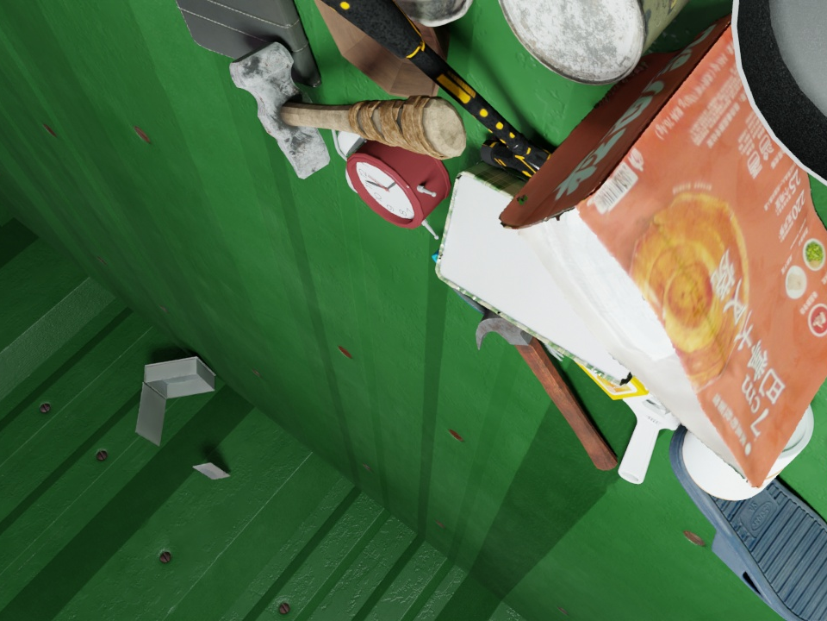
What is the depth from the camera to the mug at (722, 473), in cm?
67.1
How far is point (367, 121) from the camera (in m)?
0.594
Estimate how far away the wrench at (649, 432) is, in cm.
88.0
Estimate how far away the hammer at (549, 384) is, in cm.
89.7
